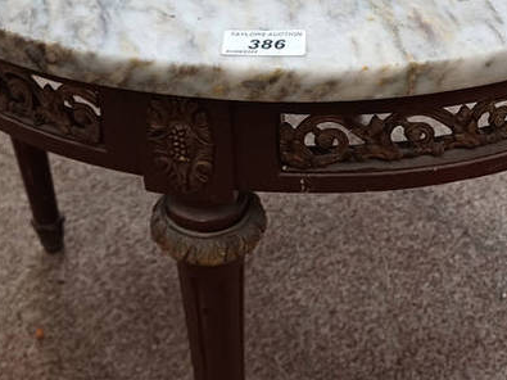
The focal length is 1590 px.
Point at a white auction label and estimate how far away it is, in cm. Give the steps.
Position in the image: (265, 43)
Edges: (222, 43), (306, 43)
Span in the image = 306 - 222 = 84 px
Actual span ≈ 4.9 cm
Distance from the camera = focal length * actual span / span in the image = 1590 * 4.9 / 84 = 92.8 cm
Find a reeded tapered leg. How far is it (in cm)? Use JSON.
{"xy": [216, 338], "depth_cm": 109.2}
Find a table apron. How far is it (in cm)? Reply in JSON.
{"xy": [322, 131], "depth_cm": 97.4}
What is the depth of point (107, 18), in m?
0.942
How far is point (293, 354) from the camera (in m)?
1.434
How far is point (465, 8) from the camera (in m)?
0.955
